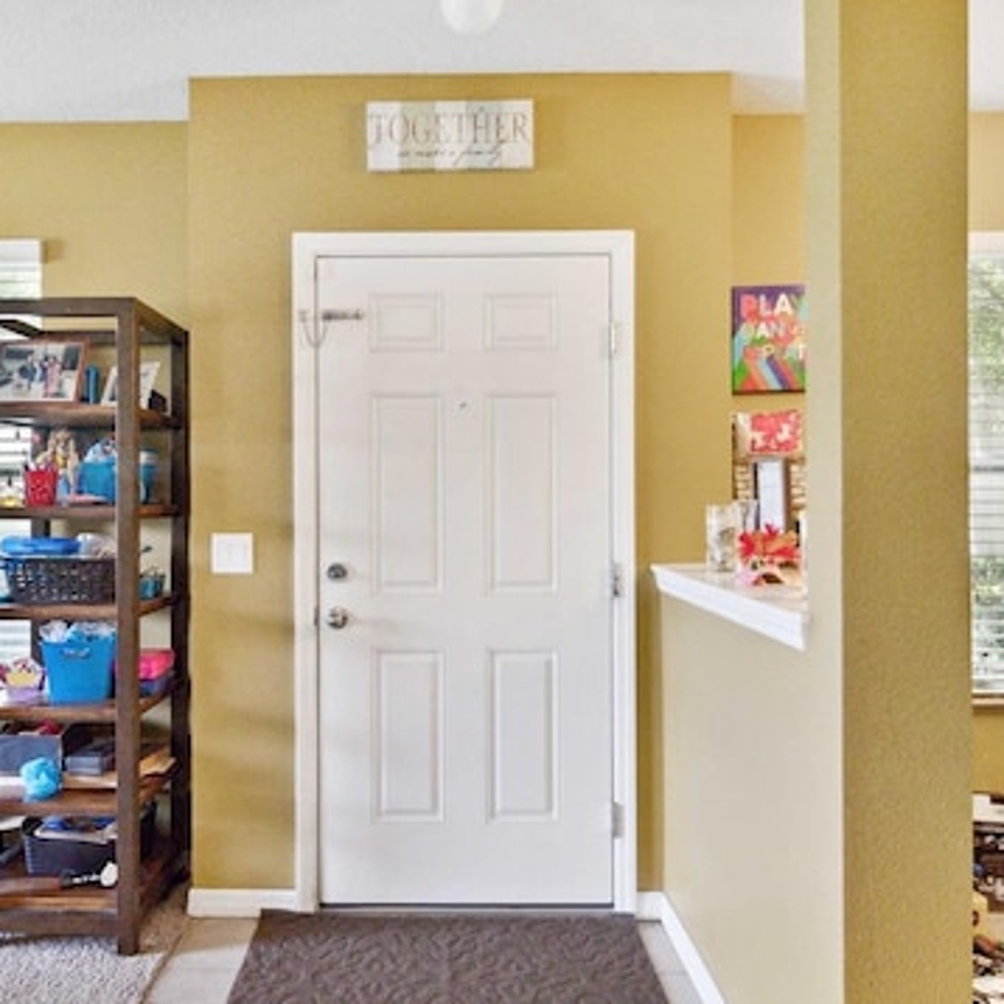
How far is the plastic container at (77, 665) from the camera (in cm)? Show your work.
Endpoints: (75, 625), (74, 706)
Physical size ≈ 23.1 cm
Size in the image = √((75 − 74)² + (706 − 625)²) = 81 px
Focal length ≈ 970 px
Depth = focal length × physical size ÷ size in the image = 970 × 23.1 ÷ 81 = 276.6 cm
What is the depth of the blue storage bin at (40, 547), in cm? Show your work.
Endpoints: (0, 545), (81, 545)
Physical size ≈ 23.6 cm
Size in the image = 81 − 0 = 81 px
Depth = focal length × physical size ÷ size in the image = 970 × 23.6 ÷ 81 = 282.6 cm
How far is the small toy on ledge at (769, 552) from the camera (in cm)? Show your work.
Endpoints: (737, 556), (802, 556)
Physical size ≈ 15.6 cm
Size in the image = 802 − 737 = 65 px
Depth = focal length × physical size ÷ size in the image = 970 × 15.6 ÷ 65 = 232.8 cm
